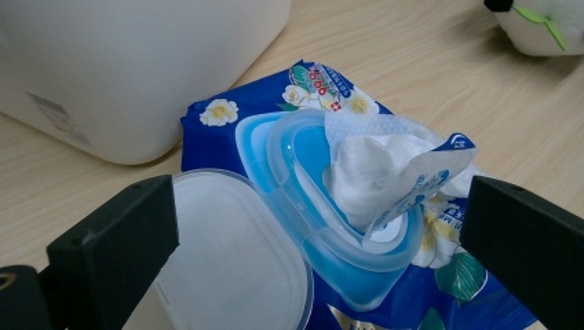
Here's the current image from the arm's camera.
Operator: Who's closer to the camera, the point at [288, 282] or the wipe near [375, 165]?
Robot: the point at [288, 282]
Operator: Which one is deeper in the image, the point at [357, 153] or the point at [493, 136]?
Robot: the point at [493, 136]
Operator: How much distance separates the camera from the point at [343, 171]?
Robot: 16.5 centimeters
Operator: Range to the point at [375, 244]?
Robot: 14.5 centimeters
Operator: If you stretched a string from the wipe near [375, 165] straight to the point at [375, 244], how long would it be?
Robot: 4.3 centimeters
